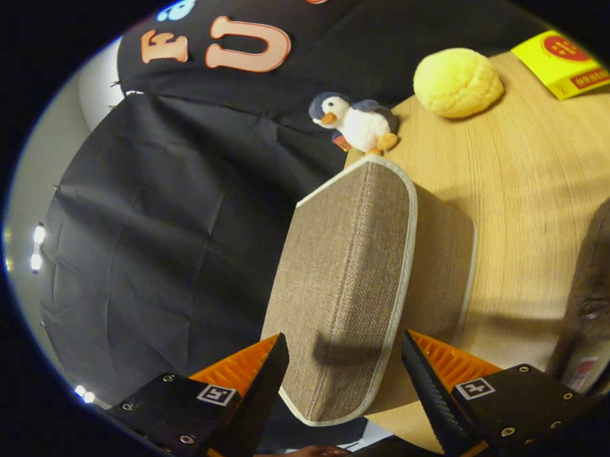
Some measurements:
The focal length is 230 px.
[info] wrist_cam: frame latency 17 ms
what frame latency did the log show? 17 ms
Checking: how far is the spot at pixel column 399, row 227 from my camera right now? Close to 16.7 centimetres.
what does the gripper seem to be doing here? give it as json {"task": "reaching for or handling the brown fabric box"}
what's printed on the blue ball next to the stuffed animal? the ball there is yellow, with no clear print
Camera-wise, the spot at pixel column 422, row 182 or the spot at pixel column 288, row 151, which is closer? Going with the spot at pixel column 422, row 182.
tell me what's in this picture a gripper with black and orange fingers is at a brown fabric box on a wooden table, with a plush penguin, a yellow ball, a yellow box and a dark brown object around it, and black cloth hanging behind.
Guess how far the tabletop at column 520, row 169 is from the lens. Somewhere near 19.2 centimetres.
